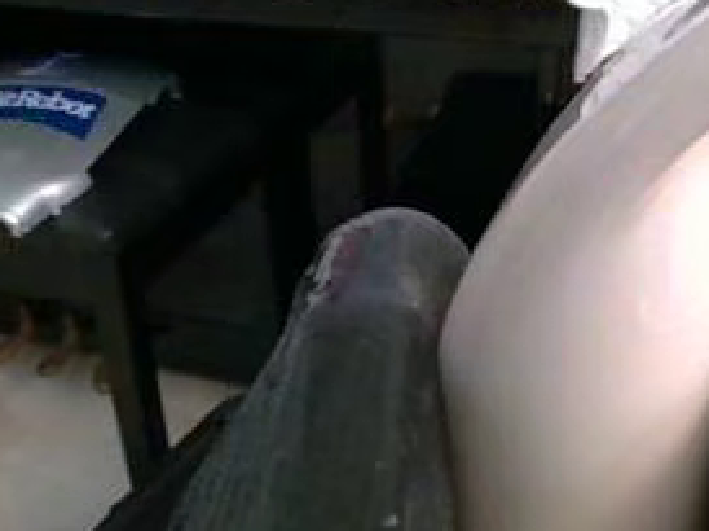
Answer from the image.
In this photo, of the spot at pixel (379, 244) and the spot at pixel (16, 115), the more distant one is the spot at pixel (16, 115).
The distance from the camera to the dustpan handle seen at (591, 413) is 64 mm.
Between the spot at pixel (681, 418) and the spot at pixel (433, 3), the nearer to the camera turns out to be the spot at pixel (681, 418).
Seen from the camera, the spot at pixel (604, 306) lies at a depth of 61 mm.
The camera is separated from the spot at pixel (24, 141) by 859 mm.
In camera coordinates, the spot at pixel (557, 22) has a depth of 645 mm.
